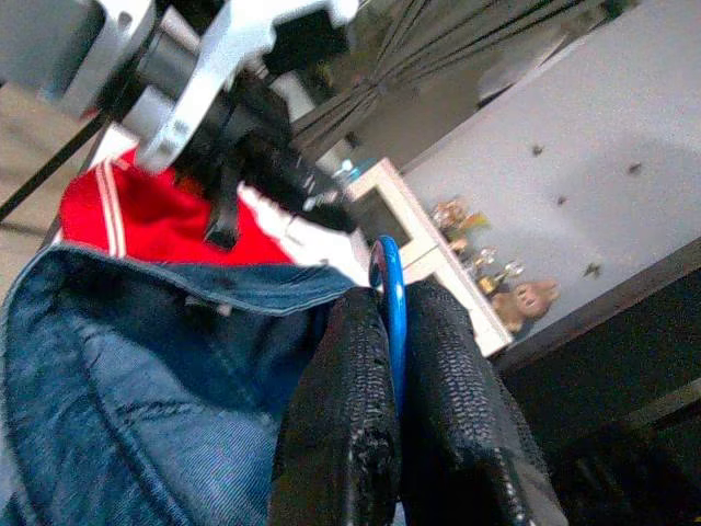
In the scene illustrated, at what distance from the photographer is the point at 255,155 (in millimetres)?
213

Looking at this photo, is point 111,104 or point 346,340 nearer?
point 346,340

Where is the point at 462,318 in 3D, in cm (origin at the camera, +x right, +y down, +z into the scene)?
(2.0, 1.0, 7.7)

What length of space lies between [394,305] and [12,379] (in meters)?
0.157

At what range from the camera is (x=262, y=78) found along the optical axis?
228 mm

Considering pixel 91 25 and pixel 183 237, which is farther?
pixel 183 237

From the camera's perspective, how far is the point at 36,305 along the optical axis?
178mm

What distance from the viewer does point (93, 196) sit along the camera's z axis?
31.7cm

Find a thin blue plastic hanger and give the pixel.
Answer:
(391, 290)

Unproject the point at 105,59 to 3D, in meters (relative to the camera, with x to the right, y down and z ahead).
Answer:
(-0.094, -0.077, 0.169)

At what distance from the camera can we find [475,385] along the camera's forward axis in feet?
0.201

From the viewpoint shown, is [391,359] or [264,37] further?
[264,37]

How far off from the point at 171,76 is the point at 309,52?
68 mm

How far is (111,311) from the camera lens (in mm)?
195

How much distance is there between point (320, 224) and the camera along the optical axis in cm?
24.6

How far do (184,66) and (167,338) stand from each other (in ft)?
0.393

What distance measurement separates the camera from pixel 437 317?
75 millimetres

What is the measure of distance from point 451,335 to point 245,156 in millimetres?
172
